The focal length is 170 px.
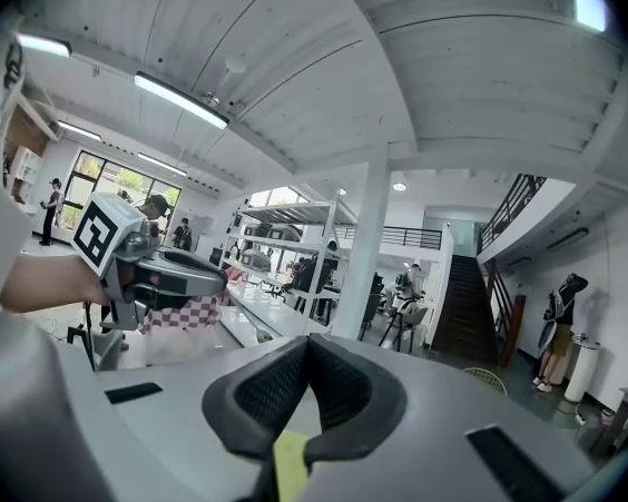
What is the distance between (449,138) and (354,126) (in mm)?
994

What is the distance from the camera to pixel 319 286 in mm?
1390

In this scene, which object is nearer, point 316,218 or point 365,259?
point 365,259

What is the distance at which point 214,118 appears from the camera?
1.32m

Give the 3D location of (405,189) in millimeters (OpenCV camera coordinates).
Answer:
(3695, -2467, 6045)

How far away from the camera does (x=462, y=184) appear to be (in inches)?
185.94

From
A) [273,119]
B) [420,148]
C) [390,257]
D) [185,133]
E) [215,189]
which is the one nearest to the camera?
[420,148]

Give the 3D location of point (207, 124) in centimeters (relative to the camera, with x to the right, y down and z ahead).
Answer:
(-149.0, -178.7, 178.1)

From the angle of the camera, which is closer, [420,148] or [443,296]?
[420,148]

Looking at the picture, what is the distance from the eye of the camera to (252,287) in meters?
2.60

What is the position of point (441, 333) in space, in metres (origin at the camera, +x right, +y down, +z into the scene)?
(2.157, 1.393, 2.266)

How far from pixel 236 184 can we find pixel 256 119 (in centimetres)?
211.8

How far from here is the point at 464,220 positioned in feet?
17.39

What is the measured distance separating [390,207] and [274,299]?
20.218 feet

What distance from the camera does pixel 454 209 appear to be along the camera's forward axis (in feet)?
17.98

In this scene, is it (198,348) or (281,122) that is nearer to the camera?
(198,348)

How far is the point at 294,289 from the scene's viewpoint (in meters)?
1.40

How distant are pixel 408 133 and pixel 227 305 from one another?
354.7 centimetres

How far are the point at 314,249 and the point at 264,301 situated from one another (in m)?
1.21

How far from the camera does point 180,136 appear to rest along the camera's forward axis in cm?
204.0

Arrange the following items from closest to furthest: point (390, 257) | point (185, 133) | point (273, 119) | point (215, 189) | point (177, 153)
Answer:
point (273, 119)
point (185, 133)
point (177, 153)
point (215, 189)
point (390, 257)

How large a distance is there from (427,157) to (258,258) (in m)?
2.25

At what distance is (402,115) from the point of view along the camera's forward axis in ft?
3.64
